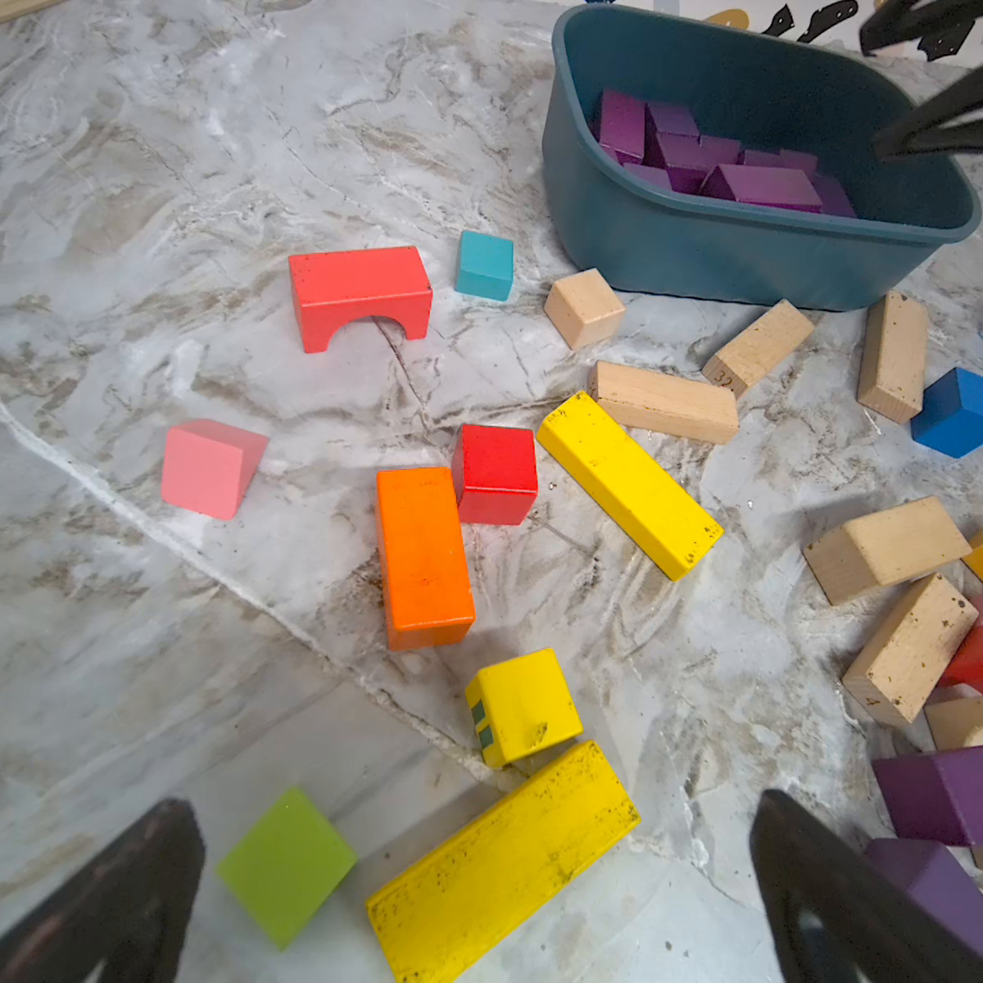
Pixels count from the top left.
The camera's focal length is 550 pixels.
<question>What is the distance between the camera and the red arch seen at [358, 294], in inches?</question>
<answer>It's about 9.2 in away.</answer>
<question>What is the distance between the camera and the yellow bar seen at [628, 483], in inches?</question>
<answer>It's about 9.4 in away.</answer>
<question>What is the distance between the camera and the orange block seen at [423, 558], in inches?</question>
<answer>It's about 7.5 in away.</answer>
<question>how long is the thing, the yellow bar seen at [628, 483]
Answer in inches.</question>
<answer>Around 3.4 in, longest side.</answer>
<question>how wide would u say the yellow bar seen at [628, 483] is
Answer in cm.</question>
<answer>3.1 cm, roughly.</answer>
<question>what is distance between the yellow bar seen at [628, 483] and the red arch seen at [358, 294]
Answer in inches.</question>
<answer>The distance is about 5.4 in.</answer>
